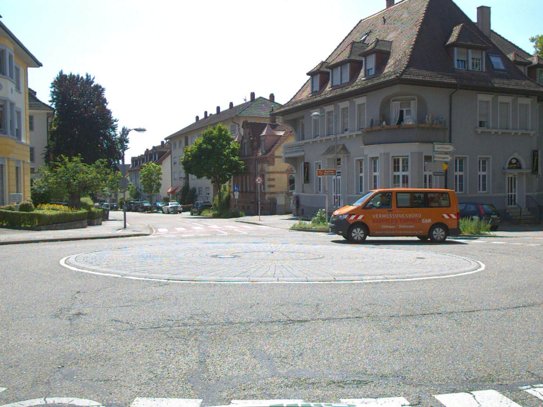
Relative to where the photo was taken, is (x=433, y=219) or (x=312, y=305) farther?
(x=433, y=219)

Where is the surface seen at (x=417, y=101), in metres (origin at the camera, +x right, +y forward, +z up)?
(8.98, 33.40, 5.97)

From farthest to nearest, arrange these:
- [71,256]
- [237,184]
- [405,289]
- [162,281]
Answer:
1. [237,184]
2. [71,256]
3. [162,281]
4. [405,289]

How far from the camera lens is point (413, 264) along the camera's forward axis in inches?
476

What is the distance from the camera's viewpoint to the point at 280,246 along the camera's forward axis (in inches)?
683

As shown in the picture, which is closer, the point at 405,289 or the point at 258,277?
the point at 405,289

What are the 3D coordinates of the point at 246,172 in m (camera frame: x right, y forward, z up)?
(-2.56, 57.40, 3.06)

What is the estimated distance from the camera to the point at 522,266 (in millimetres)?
12214

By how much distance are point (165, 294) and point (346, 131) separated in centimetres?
3121

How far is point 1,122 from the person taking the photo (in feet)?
123

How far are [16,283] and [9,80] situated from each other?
1170 inches

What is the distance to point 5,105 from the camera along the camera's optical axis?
115 ft

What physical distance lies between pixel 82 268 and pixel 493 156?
30.6m

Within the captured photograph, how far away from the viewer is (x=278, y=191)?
53257 mm

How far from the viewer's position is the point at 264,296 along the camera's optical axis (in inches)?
313

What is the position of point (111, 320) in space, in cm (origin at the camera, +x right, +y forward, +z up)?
(-193, 664, -134)

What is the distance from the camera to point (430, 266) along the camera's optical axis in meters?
11.7

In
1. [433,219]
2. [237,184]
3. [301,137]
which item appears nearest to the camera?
[433,219]

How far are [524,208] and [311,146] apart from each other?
1569cm

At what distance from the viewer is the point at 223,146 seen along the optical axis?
55.4 metres

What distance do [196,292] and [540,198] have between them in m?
37.3

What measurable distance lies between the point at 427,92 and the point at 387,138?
12.3 ft
